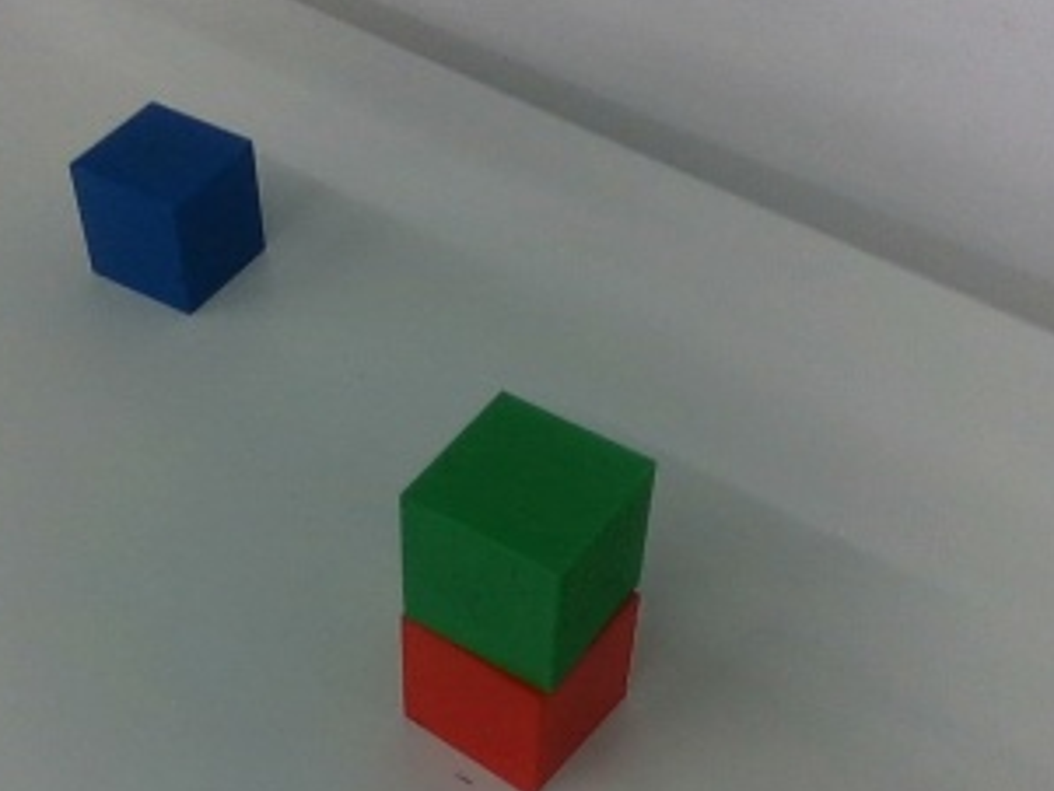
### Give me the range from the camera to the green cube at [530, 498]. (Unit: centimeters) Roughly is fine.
approximately 40 cm

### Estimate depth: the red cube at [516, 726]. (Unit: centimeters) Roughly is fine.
approximately 44 cm

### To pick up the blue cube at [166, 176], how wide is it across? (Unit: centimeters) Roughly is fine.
approximately 8 cm

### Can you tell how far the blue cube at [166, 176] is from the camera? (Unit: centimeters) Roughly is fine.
approximately 57 cm

